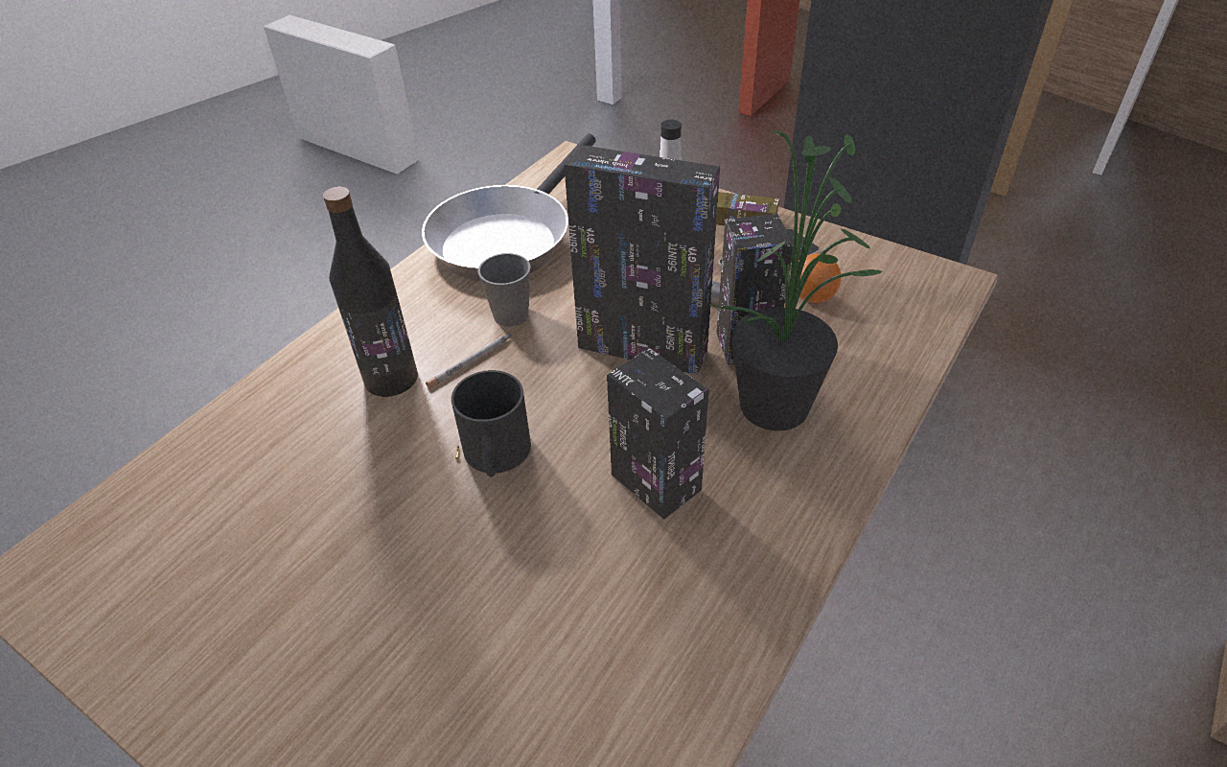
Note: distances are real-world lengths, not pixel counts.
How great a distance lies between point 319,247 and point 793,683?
214.6 centimetres

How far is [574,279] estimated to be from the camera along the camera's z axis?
1.137 meters

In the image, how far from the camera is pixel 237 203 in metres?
3.169

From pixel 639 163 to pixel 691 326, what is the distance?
23.0 centimetres

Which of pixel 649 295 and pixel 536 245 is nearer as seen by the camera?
pixel 649 295

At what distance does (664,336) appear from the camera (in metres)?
1.150

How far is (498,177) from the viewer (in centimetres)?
324.8

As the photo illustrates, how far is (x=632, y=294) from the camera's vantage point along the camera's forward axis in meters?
1.120

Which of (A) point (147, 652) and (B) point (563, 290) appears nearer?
(A) point (147, 652)

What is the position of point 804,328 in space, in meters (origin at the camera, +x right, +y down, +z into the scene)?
(0.243, -0.070, 1.066)

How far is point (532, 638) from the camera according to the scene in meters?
0.900

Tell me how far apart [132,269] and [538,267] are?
2.173 m

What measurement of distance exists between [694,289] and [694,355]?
11.4cm

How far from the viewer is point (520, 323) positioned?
1268 millimetres

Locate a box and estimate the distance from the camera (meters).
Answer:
[642, 253], 1.066 meters

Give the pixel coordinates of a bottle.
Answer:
(368, 303)

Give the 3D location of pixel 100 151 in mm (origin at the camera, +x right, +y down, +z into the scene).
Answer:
(-2130, -960, 3483)

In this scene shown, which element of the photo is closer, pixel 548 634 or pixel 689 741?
pixel 689 741

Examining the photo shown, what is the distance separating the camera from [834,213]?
92.1cm
